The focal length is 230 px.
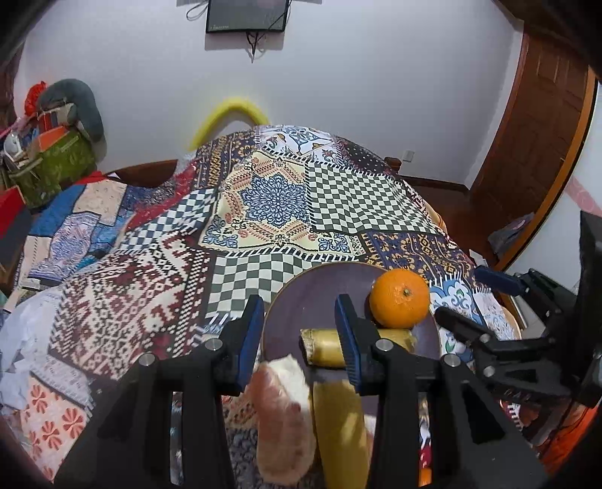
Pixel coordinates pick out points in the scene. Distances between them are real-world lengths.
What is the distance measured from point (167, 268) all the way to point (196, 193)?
201mm

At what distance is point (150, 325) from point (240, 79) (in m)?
1.270

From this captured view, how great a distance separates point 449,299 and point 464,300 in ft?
0.105

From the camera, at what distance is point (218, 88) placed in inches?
39.23

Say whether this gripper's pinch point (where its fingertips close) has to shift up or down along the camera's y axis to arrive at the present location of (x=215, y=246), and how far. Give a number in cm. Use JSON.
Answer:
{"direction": "up", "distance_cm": 3.0}

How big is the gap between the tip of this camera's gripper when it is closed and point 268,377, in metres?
0.089

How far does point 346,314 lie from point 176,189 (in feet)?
1.525

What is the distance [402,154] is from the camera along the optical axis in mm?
1551

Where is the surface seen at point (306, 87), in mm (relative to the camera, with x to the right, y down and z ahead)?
(23, -877, 1095)

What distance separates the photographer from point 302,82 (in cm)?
107.4

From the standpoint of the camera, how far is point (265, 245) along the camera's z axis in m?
0.314

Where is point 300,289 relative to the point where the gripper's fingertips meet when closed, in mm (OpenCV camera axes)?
(-1, 15, 118)

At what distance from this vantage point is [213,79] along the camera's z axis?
3.115 feet

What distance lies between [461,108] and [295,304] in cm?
196.4

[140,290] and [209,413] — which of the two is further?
[140,290]

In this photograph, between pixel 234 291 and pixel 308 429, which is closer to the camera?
pixel 308 429

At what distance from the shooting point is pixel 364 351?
0.245ft

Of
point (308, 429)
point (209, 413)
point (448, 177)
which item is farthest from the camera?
point (448, 177)

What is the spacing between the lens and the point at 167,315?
0.200 meters

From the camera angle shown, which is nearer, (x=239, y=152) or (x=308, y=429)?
(x=308, y=429)

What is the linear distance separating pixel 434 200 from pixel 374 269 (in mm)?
1785

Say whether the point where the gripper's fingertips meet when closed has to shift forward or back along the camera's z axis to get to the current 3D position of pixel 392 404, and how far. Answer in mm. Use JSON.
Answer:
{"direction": "back", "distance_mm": 81}

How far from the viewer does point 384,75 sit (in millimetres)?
1077

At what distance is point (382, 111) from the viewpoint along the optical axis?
1.270 m

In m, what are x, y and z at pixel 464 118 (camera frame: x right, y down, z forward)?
(1.323, -1.008, 1.328)

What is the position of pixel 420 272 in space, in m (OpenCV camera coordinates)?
(0.181, 0.046, 0.320)

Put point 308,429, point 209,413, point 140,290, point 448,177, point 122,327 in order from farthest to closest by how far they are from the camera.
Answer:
1. point 448,177
2. point 140,290
3. point 122,327
4. point 308,429
5. point 209,413
